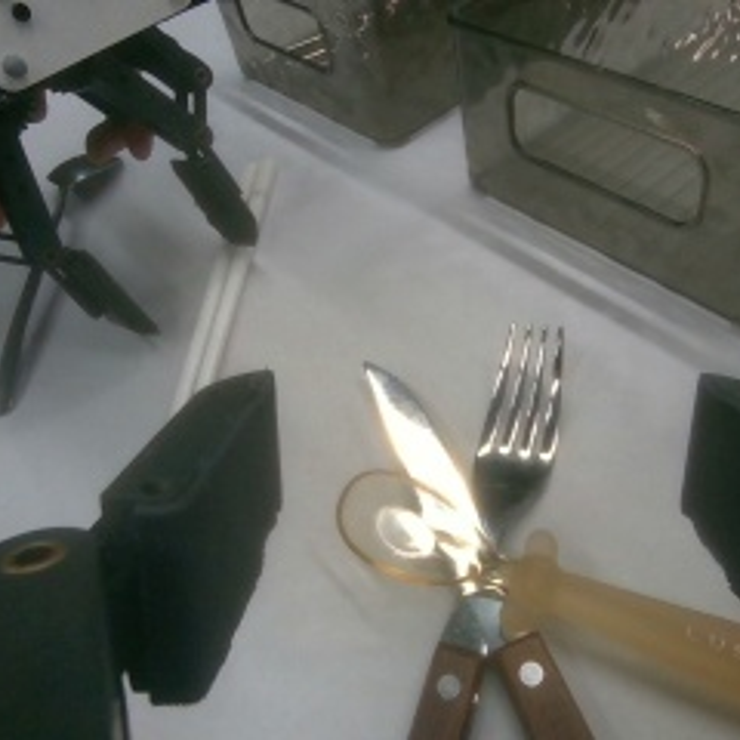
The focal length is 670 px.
the knife range from camera = 17.1 cm
the fork grasp width = 2.4 cm
nearest pick (the fork, the translucent amber handle) = The translucent amber handle
